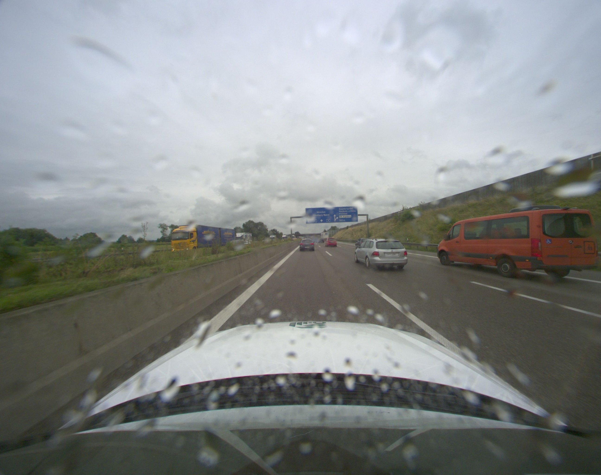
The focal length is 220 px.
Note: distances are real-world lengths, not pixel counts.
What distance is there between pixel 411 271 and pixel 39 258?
35.2 feet

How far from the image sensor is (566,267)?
632cm

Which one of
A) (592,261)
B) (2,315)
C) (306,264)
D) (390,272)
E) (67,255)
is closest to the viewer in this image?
(2,315)

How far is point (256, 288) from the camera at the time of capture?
22.9ft

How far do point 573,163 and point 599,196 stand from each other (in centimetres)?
737

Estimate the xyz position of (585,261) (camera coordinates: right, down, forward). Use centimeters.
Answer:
(779, 70, 624)

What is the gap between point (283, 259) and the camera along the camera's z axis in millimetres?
16205

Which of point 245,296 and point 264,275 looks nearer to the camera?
point 245,296

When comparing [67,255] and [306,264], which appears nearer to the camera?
[67,255]

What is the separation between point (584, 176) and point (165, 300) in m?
33.1

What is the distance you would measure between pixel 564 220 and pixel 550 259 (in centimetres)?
115

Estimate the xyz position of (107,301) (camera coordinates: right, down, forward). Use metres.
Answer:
(-2.42, 0.79, 2.76)

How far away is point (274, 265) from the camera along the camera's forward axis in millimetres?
12612

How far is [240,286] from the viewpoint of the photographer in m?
7.26

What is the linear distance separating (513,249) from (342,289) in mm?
6420

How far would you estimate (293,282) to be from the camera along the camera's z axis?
772 cm

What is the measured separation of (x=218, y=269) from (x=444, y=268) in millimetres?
9984

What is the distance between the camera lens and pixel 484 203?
29.7m

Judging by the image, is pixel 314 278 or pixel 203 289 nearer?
pixel 203 289

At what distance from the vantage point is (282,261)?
1506 centimetres

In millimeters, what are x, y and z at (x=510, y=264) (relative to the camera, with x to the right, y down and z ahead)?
(7380, 1014, 8065)

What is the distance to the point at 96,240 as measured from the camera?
493 cm

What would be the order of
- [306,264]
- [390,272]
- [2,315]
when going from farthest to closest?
[306,264] → [390,272] → [2,315]
